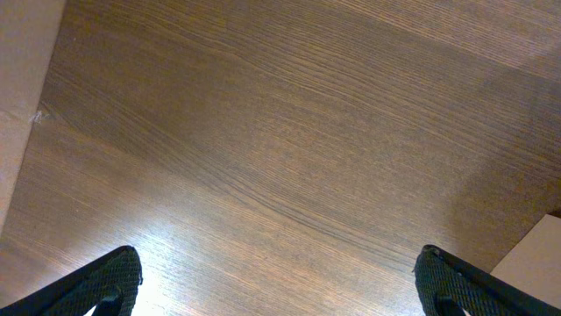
Measured from the camera, point (348, 92) is 35.0 cm away.
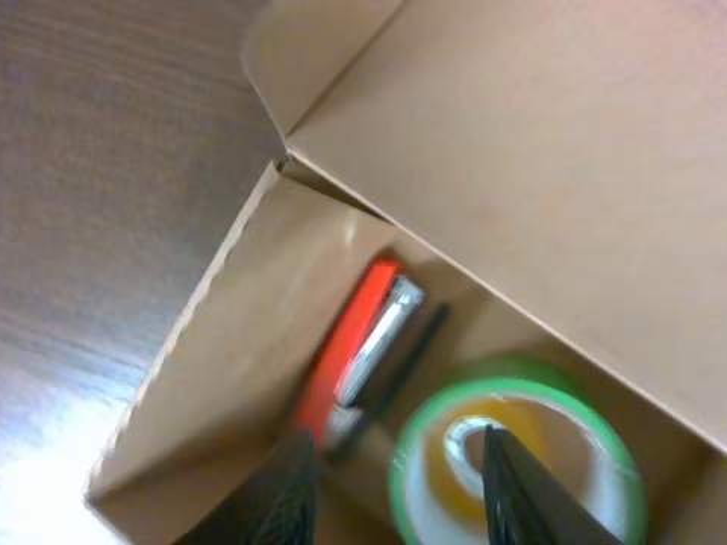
Measured from the camera, point (453, 497) is 21.0 cm away.
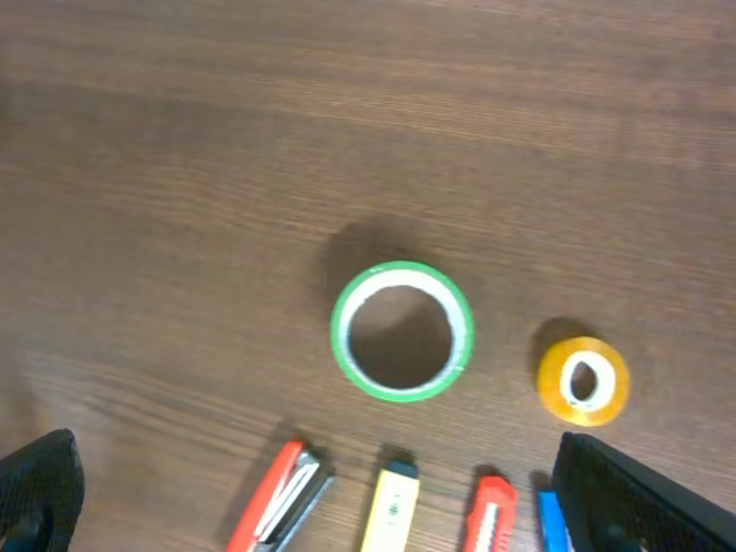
Measured from the camera, point (405, 500) is 33.3 cm away.
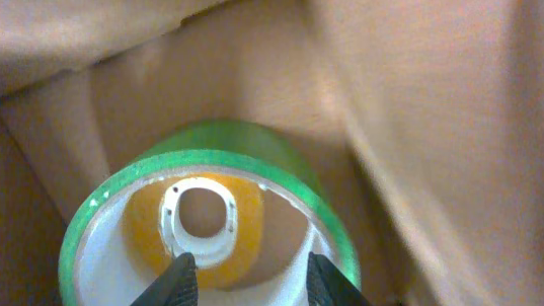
Measured from the camera, point (8, 73) is 10.7 cm away.
